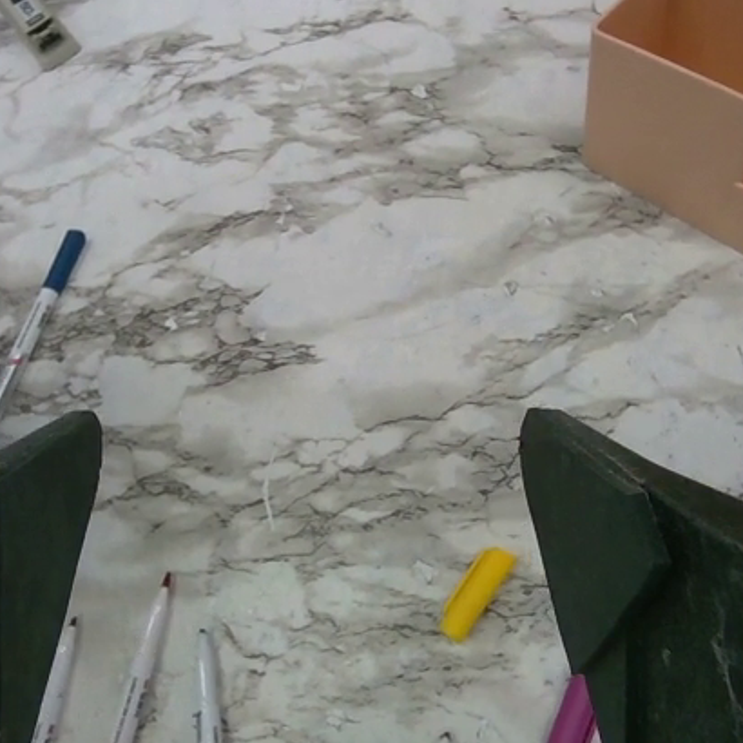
<question>Someone who gets it wrong says the purple cap at pixel (566, 740) is on which side of the gripper in the camera view, right or left?</question>
<answer>left</answer>
<question>Nudging the yellow cap at pixel (493, 564) sideways with fingers on its left side in the camera's view: toward the gripper or away from the gripper?</question>
<answer>away from the gripper</answer>
